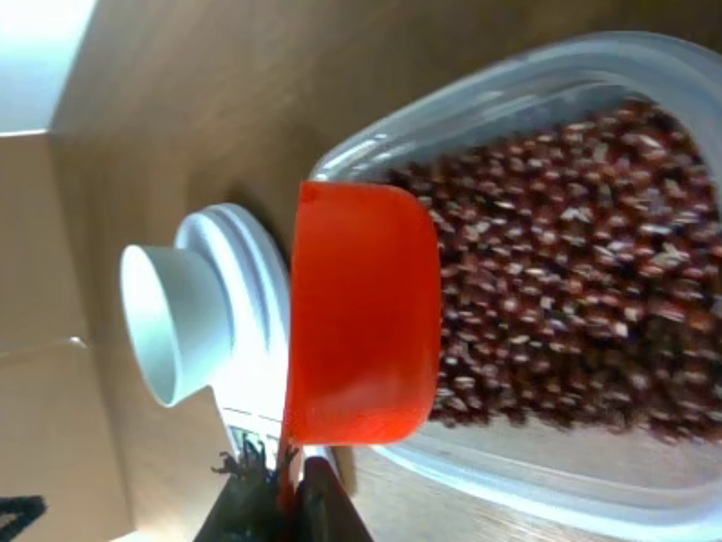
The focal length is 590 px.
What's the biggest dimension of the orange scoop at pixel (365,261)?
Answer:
about 5.6 centimetres
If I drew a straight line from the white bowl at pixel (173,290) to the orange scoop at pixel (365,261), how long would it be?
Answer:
about 27.9 centimetres
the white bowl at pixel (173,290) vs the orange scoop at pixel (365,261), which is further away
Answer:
the white bowl
